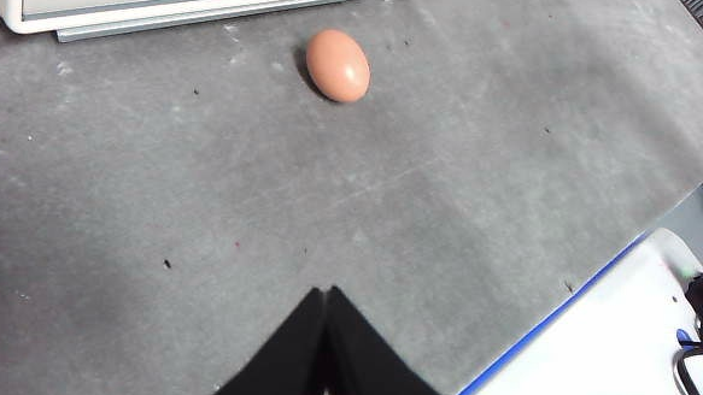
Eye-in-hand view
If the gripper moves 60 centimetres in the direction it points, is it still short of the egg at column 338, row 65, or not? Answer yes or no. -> no
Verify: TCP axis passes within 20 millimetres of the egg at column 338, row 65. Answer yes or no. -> yes
